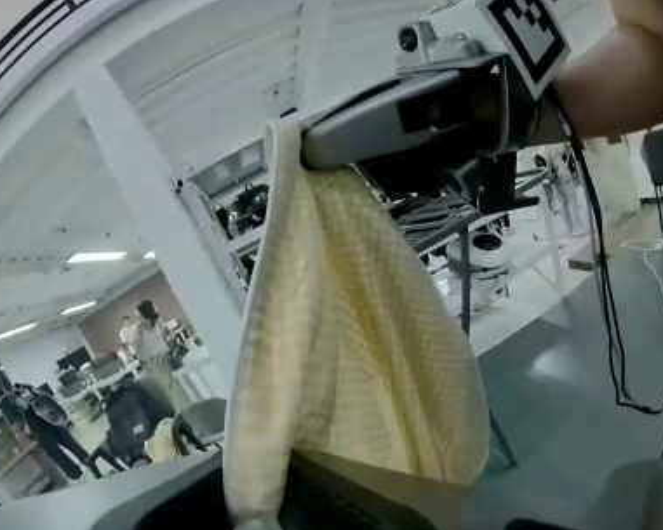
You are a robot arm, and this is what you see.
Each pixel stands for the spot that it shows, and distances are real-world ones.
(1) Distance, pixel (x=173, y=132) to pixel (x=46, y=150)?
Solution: Approx. 1.35 meters
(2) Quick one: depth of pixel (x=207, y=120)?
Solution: Approx. 2.47 meters
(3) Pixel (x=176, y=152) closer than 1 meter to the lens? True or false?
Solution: False
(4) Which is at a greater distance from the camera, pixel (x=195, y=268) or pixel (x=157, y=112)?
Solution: Pixel (x=157, y=112)
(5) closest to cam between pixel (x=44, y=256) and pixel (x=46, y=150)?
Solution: Pixel (x=46, y=150)
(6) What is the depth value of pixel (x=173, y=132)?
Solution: Approx. 2.26 meters
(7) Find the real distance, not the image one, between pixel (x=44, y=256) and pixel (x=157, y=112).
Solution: Approx. 2.55 meters
